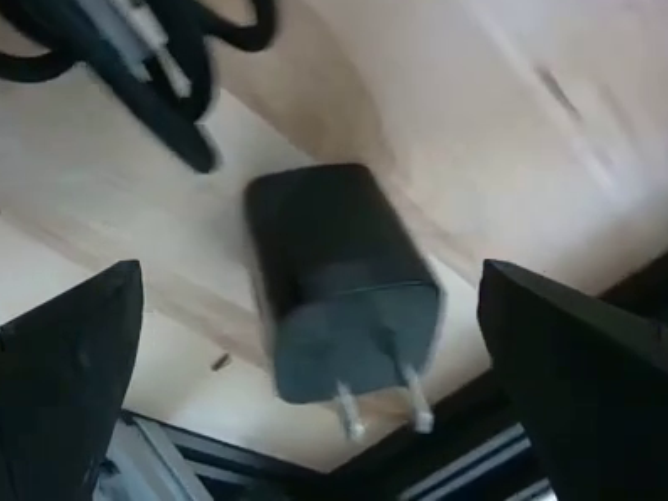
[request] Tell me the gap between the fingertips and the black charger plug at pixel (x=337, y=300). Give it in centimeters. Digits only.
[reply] 1.4
